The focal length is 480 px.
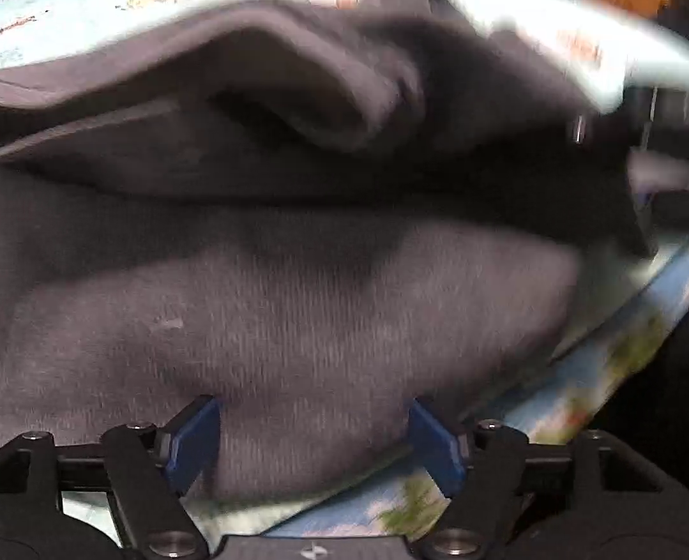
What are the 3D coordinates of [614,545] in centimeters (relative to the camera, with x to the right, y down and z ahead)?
(3.9, 3.7, 5.1)

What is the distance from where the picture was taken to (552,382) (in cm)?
17.3

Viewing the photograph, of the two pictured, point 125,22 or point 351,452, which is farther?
point 125,22

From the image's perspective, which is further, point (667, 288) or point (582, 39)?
point (582, 39)

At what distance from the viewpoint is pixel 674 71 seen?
1.463ft

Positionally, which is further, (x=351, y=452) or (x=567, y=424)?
(x=567, y=424)

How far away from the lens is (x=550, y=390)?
17.1 cm

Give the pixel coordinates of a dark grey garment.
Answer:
(257, 253)

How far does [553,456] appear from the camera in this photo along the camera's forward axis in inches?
3.25

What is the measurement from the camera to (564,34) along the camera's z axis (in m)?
0.482

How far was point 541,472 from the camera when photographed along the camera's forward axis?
8.2 centimetres

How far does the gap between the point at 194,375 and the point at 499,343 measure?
0.094 meters

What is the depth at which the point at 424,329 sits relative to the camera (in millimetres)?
142

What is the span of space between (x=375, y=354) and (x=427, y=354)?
1.6cm

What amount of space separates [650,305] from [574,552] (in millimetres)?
190

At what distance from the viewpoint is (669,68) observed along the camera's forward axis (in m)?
0.451

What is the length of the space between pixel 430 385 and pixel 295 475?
49mm

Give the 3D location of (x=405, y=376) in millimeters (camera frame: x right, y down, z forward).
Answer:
(18, 28, 139)
